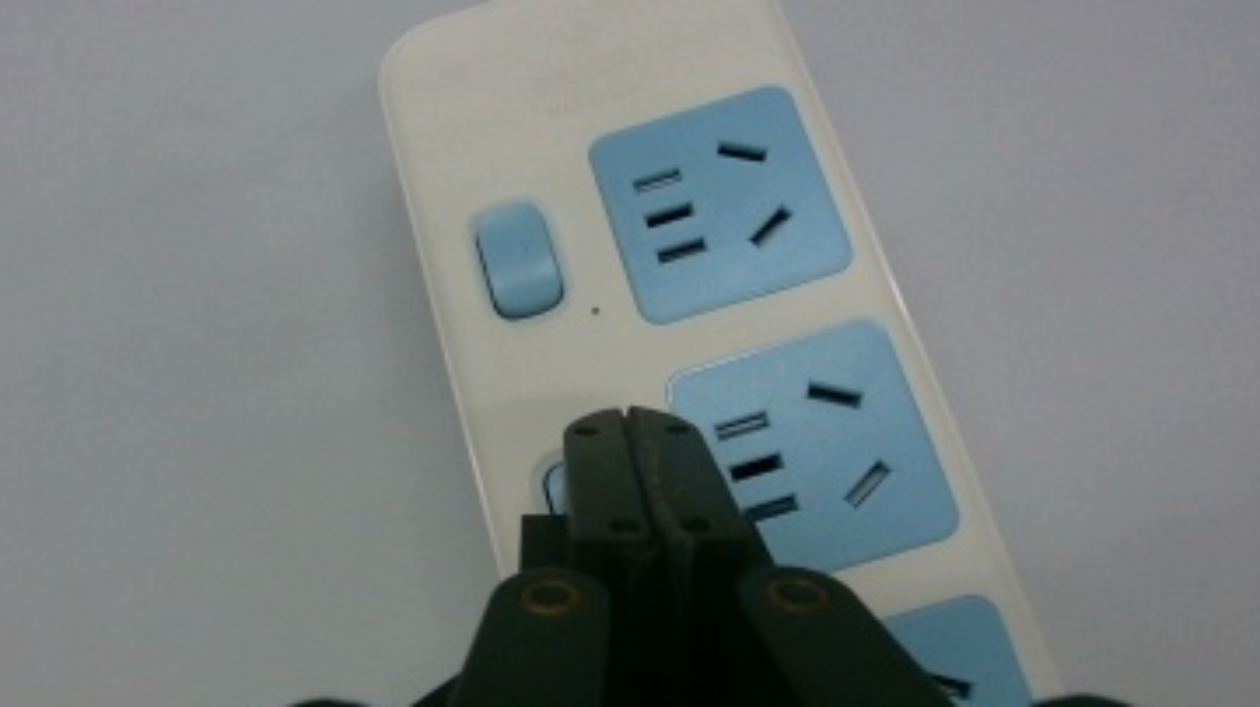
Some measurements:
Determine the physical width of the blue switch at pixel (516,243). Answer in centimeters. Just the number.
1.1
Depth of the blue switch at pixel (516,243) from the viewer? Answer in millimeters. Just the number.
121
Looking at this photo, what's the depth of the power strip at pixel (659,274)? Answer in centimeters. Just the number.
11.8
